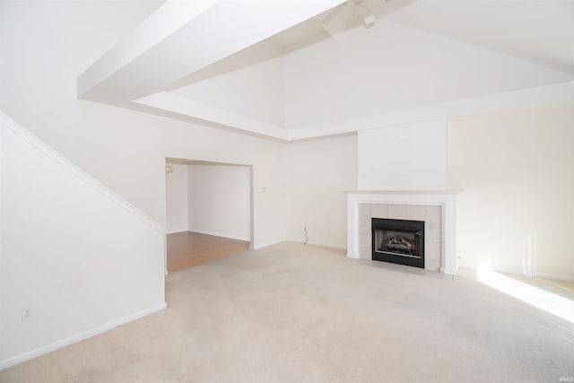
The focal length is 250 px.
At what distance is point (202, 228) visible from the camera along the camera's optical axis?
8734 millimetres

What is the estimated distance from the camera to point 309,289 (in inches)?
152

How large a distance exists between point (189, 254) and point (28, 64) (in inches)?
168

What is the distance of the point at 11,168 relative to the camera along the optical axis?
2.34 m

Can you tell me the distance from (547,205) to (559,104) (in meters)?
1.62

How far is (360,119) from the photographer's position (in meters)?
5.60

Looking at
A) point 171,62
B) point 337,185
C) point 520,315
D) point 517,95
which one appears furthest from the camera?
point 337,185

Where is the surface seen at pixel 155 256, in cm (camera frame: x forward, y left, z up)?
(328, 169, -84)

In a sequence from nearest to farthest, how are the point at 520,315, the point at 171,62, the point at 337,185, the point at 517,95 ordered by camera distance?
1. the point at 171,62
2. the point at 520,315
3. the point at 517,95
4. the point at 337,185

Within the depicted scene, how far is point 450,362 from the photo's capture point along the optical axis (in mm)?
2227

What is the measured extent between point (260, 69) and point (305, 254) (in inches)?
178

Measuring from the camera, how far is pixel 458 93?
4.62m

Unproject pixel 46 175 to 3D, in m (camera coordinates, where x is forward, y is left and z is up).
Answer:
(2.53, 2.40, 0.16)

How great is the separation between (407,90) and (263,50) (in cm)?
342

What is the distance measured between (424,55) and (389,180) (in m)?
2.48

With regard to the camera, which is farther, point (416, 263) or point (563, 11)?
point (416, 263)

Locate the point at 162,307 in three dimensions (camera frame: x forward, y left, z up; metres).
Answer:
(3.27, 1.60, -1.49)

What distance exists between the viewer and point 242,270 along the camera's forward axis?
4727 mm

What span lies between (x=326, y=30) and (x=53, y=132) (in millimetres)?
4950

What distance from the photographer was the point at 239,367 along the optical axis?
7.20 feet

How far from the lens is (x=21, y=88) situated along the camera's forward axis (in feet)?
10.6

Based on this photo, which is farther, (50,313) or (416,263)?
(416,263)

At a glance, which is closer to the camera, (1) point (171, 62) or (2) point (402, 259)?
(1) point (171, 62)
